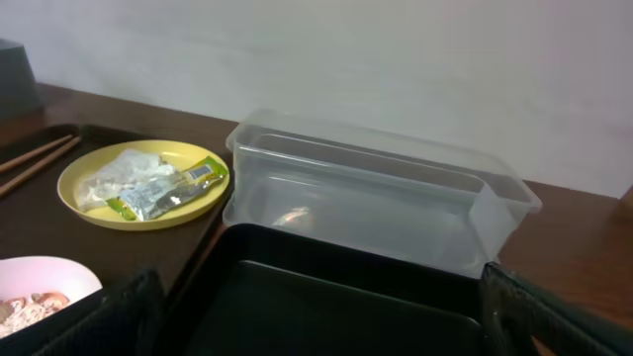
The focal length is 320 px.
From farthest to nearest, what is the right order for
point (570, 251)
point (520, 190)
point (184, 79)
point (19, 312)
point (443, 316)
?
point (184, 79), point (570, 251), point (520, 190), point (443, 316), point (19, 312)

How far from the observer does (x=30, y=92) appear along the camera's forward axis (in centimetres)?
51.2

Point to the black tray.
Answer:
(326, 296)

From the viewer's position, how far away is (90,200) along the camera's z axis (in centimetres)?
34.0

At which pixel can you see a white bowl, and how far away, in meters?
(41, 287), 0.231 meters

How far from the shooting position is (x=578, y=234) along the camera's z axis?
18.72 inches

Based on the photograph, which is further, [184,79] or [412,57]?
[184,79]

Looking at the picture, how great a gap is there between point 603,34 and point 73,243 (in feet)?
2.43

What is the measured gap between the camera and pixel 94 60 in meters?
0.60

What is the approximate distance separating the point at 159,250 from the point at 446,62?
0.50 metres

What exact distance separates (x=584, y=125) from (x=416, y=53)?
31.6 centimetres

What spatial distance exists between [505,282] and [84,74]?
0.77 metres

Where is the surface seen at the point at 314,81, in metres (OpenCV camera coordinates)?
(0.001, -0.169, 0.569)

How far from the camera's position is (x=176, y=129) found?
55.6cm

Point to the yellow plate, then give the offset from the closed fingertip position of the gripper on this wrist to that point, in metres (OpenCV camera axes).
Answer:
[89,207], offset (-0.235, -0.003, 0.239)

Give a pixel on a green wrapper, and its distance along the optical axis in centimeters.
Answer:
(166,193), 35.2 centimeters

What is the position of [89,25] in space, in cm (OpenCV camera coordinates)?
(-40.4, -27.3, 57.3)

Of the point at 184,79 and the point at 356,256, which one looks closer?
the point at 356,256

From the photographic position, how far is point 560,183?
60.1 cm

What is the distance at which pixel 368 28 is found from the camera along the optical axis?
1.692ft

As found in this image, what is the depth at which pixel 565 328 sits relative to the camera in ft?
0.19

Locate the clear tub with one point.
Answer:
[376, 198]
